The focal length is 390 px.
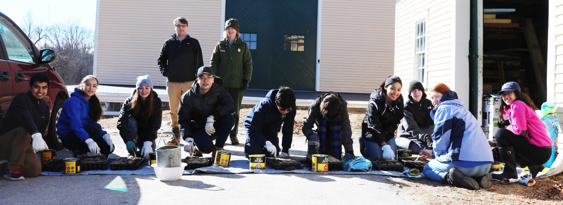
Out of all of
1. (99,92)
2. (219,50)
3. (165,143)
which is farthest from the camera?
(99,92)

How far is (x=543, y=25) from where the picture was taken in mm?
9383

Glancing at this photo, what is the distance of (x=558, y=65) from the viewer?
510 cm

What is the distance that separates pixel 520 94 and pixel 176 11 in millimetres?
12209

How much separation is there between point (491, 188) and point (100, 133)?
4285 millimetres

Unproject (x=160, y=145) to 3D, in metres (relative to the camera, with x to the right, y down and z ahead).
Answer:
(-1.89, 0.67, 6.08)

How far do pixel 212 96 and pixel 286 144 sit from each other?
1102 millimetres

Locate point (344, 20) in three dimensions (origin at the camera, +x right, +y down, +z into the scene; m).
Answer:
(2.32, -2.99, 14.17)

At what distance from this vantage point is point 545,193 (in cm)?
360

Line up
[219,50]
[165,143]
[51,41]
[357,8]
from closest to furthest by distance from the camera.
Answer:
1. [165,143]
2. [219,50]
3. [357,8]
4. [51,41]

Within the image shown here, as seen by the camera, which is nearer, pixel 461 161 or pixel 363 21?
pixel 461 161

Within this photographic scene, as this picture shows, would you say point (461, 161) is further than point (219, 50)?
No

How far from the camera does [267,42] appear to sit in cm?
1395

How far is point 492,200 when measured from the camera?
10.7ft

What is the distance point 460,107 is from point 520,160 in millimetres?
1003

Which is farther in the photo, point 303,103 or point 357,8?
point 357,8

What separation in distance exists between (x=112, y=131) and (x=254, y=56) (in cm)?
732

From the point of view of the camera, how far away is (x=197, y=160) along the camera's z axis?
4.27m

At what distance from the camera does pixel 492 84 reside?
9.97 meters

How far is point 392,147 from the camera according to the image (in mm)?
4867

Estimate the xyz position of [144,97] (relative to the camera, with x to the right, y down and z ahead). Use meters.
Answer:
(-1.69, -0.06, 4.77)

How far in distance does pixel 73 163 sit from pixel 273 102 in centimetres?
220

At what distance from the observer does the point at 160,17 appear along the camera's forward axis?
13.9m
